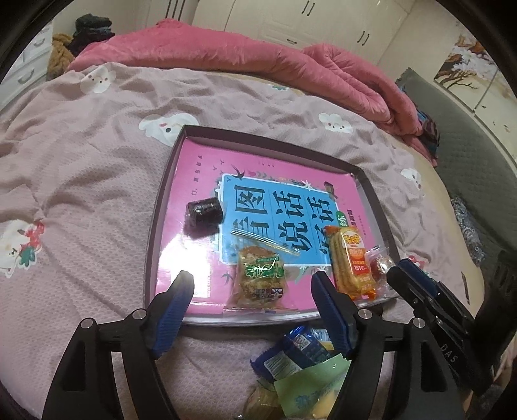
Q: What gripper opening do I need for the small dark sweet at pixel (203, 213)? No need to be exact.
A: About 3 centimeters, judging by the image.
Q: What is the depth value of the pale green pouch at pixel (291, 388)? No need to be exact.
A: Looks like 10 centimeters.
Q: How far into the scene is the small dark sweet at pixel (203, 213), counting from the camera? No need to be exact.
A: Estimated at 18 centimeters.
